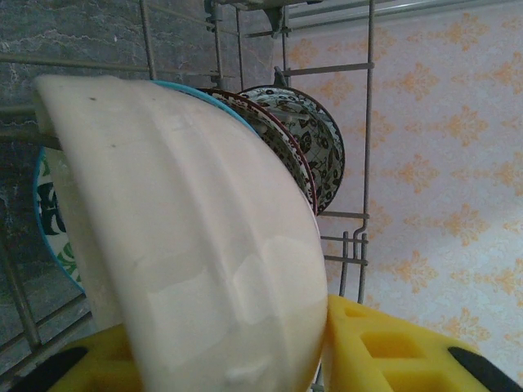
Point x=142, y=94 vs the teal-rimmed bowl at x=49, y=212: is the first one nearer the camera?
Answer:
Yes
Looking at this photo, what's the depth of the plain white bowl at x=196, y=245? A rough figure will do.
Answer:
Approximately 58 mm
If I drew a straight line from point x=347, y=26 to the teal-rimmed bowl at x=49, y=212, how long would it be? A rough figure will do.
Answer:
Approximately 534 mm
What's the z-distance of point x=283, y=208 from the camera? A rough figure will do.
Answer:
Approximately 79 mm
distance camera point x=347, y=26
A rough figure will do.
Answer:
Approximately 533 mm
